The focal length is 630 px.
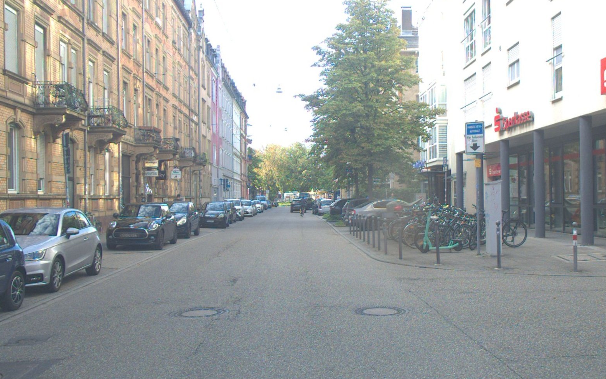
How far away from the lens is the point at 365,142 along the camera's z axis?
37653 mm

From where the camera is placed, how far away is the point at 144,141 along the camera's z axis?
3760cm

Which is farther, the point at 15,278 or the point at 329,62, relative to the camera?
the point at 329,62

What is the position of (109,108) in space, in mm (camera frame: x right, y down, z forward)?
(-9470, -3787, 31208)

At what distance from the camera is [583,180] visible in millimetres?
15953

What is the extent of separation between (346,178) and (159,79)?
48.5ft

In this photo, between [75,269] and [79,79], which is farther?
[79,79]

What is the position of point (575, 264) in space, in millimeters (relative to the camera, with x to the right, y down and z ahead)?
(5672, 1481, 12865)

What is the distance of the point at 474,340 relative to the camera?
6440 mm

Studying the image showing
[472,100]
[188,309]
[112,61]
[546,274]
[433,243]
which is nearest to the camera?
[188,309]

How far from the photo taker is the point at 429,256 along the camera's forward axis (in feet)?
50.4

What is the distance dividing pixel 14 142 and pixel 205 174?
4051 centimetres

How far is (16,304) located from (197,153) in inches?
1957

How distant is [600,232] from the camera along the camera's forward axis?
18.8 meters

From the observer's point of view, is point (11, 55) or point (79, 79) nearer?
point (11, 55)

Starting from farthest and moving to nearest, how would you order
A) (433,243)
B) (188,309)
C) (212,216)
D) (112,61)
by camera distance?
1. (212,216)
2. (112,61)
3. (433,243)
4. (188,309)

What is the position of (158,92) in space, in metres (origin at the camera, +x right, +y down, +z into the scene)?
(-9.40, -6.00, 41.33)

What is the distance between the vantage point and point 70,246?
11784mm

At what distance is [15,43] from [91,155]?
7.55 metres

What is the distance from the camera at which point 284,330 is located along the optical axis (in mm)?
7163

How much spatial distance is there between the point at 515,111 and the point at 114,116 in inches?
653

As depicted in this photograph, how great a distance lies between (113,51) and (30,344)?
26593mm

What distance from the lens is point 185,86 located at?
52507 millimetres
